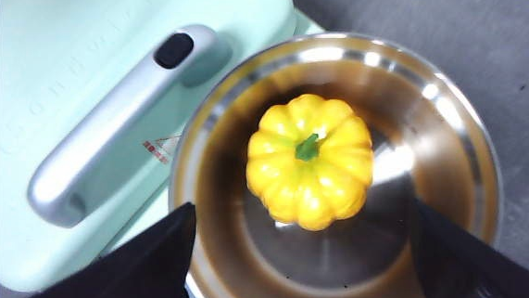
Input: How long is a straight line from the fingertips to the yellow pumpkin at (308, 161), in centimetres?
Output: 11.2
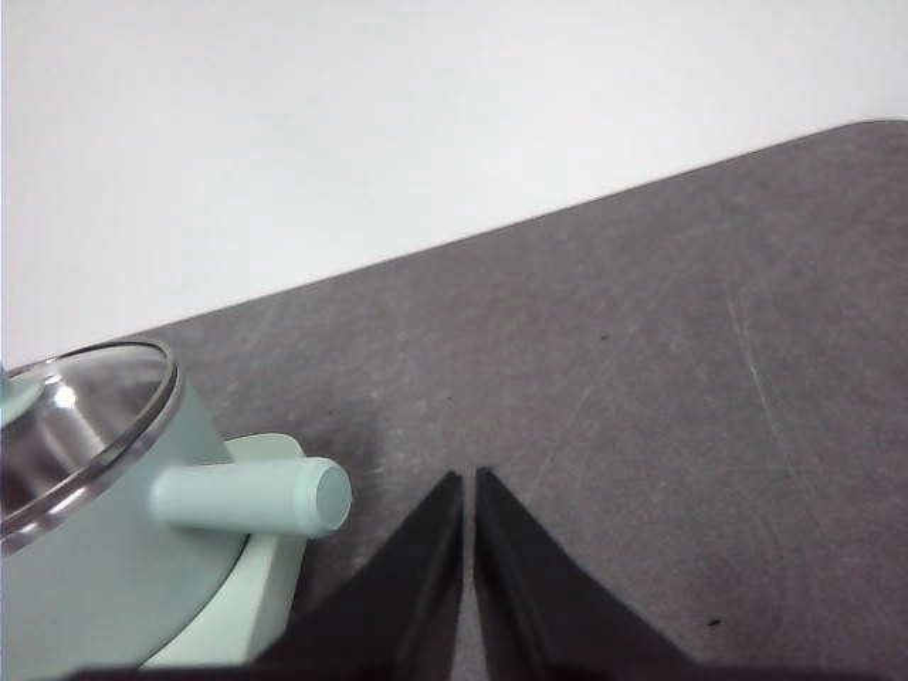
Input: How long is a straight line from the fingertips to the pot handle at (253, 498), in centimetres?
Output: 16.2
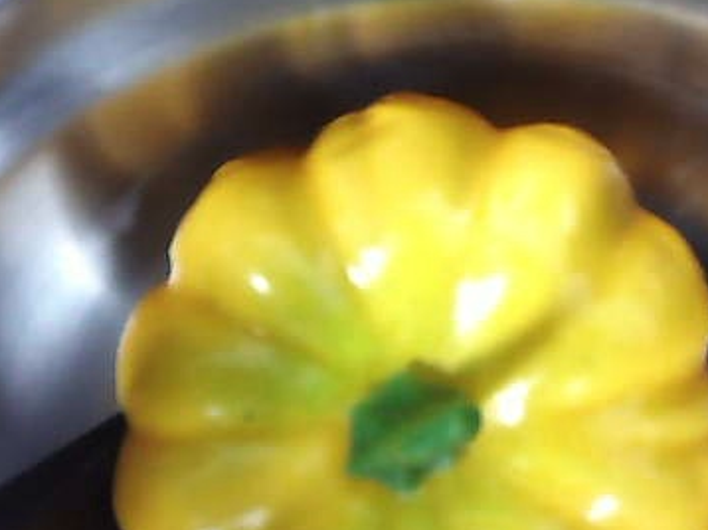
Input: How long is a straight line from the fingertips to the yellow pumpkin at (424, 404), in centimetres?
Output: 2.8
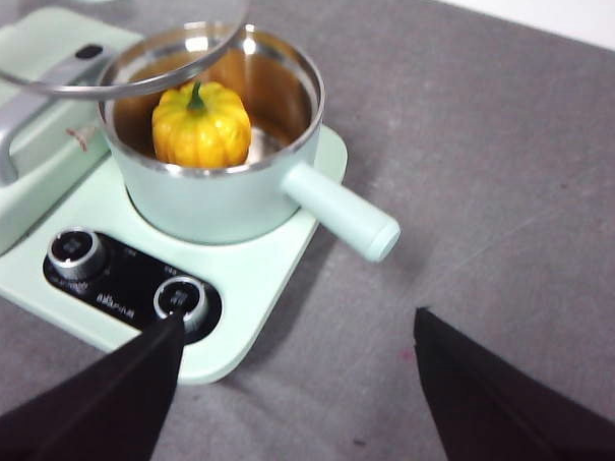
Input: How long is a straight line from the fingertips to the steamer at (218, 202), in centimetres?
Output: 19.0
